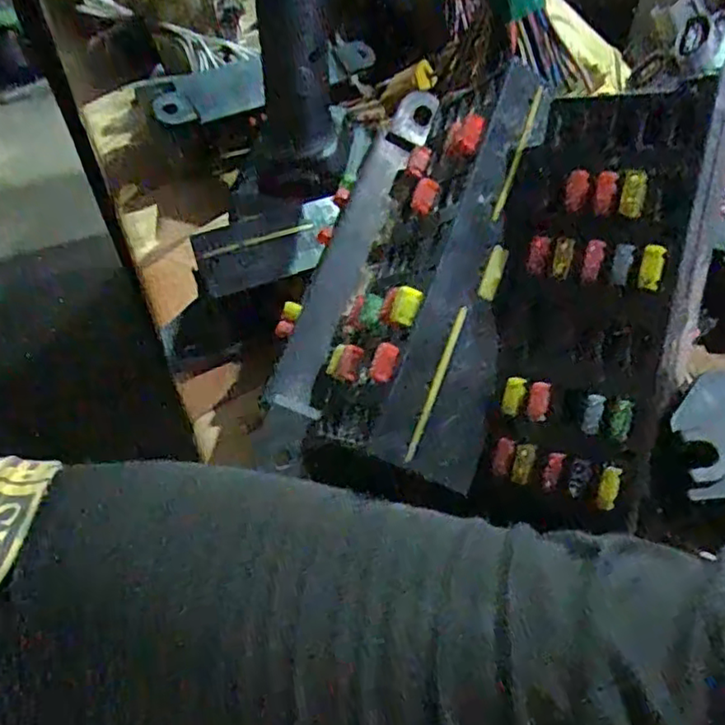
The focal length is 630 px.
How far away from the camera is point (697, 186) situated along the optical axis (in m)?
0.17

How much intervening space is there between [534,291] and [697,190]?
50mm

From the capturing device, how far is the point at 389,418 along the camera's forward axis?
0.19 meters

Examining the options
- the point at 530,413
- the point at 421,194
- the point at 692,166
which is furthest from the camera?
the point at 421,194

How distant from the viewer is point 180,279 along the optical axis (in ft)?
1.20

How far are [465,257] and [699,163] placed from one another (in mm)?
66

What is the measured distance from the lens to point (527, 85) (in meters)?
0.21

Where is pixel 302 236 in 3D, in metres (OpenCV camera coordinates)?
(-0.026, -0.055, 0.277)

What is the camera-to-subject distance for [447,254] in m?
0.19

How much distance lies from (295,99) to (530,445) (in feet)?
0.91

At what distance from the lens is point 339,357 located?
0.22 meters

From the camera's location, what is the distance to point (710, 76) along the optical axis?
0.16 metres

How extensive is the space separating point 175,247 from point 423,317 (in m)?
0.22

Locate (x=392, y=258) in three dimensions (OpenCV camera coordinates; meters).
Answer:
(0.011, -0.037, 0.224)

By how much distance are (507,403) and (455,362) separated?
2.0 centimetres

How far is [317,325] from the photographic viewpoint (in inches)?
9.09

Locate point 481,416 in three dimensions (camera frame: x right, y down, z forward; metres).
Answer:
(0.036, 0.017, 0.194)

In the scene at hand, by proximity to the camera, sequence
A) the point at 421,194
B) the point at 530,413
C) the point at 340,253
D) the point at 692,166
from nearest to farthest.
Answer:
the point at 692,166 → the point at 530,413 → the point at 421,194 → the point at 340,253

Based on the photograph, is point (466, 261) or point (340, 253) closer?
point (466, 261)

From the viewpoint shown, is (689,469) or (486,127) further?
(486,127)

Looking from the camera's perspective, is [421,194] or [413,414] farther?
[421,194]

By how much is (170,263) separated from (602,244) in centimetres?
25.4

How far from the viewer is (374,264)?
230 mm
